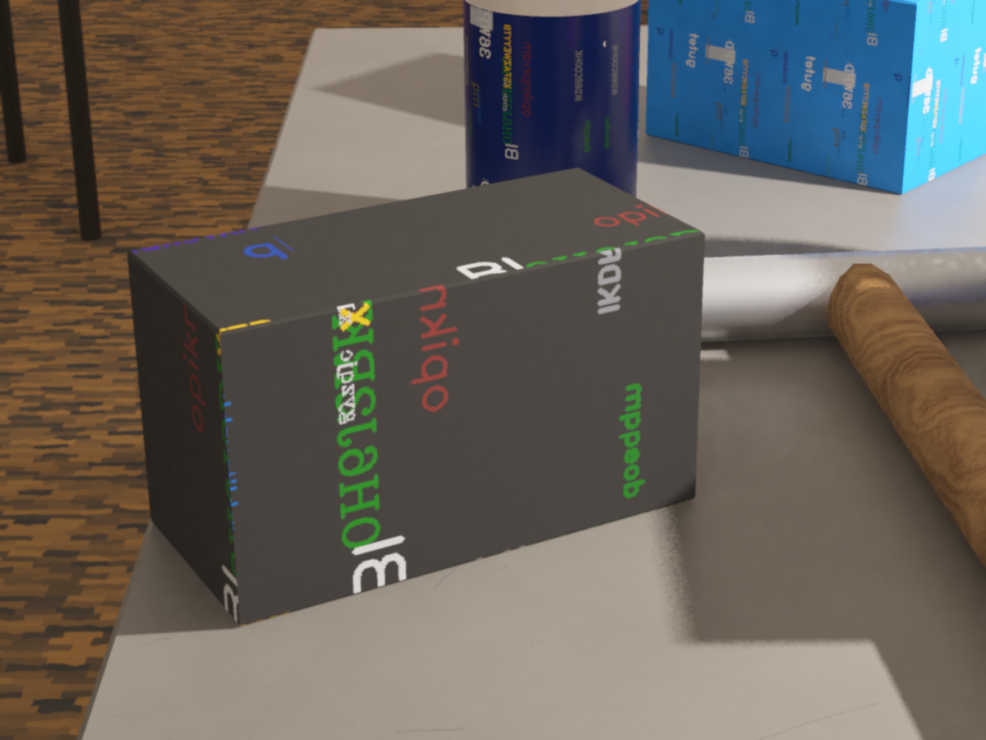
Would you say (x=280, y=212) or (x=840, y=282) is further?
(x=280, y=212)

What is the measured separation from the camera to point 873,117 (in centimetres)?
75.1

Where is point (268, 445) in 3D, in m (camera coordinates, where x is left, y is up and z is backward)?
(0.052, -0.017, -0.455)

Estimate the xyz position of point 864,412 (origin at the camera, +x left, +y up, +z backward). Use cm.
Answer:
(-10.9, -1.2, -57.7)

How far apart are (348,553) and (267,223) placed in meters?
0.277

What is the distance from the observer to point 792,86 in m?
0.771

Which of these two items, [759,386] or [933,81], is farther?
[933,81]

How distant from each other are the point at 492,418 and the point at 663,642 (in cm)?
6.9

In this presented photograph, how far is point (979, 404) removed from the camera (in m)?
0.523

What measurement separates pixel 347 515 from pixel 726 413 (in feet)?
0.486

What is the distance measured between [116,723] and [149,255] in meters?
0.117

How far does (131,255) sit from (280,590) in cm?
9.1

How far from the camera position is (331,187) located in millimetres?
769

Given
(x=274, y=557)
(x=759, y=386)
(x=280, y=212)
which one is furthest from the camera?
(x=280, y=212)

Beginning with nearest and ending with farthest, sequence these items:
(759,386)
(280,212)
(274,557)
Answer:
(274,557), (759,386), (280,212)

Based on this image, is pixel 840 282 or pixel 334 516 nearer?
pixel 334 516

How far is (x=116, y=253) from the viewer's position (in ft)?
8.487

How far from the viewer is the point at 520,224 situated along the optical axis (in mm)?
502

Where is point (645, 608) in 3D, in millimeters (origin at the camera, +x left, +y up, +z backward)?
(-37, -58, -476)

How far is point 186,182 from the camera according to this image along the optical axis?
2852 millimetres

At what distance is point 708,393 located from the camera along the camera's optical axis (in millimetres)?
590

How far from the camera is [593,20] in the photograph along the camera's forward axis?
0.648 m

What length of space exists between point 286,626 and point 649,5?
1.349 feet
